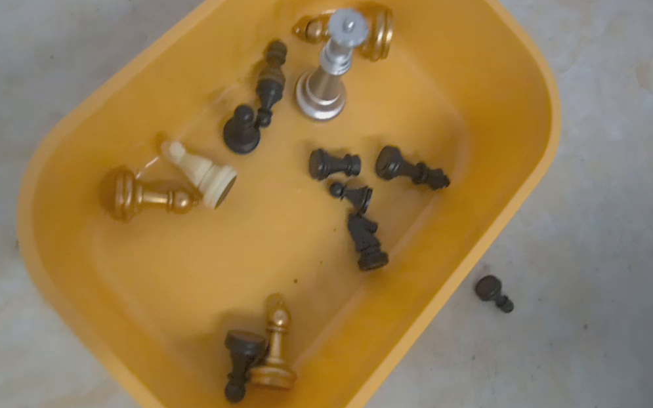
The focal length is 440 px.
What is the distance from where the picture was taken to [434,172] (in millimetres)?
275

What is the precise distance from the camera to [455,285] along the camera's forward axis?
8.01 inches

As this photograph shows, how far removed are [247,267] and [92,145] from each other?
0.099 meters

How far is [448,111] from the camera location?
291mm

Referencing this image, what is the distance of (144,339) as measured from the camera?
21.3cm

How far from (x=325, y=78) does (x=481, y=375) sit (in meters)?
0.184

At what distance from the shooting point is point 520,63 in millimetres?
245

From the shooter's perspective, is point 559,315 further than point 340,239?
Yes

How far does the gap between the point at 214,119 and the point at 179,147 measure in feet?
0.120

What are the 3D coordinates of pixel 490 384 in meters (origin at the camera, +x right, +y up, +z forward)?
(0.094, -0.100, 0.271)

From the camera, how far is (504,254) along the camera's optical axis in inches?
11.43

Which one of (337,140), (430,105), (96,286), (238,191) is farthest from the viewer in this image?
(430,105)

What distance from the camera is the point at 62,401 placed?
0.202 m

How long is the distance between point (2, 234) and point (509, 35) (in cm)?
27.7

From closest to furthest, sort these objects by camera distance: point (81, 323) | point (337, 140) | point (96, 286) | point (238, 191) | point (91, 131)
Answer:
point (81, 323)
point (91, 131)
point (96, 286)
point (238, 191)
point (337, 140)

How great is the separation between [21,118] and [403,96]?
0.223m

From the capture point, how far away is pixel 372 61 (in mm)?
286

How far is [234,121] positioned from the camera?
0.782 ft

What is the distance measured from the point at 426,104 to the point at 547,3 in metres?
0.130

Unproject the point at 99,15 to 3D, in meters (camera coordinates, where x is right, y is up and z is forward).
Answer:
(-0.133, 0.102, 0.244)

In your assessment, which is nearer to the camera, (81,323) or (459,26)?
(81,323)

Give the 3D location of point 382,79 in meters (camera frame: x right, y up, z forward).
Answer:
(0.033, 0.073, 0.286)

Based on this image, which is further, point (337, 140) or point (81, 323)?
point (337, 140)
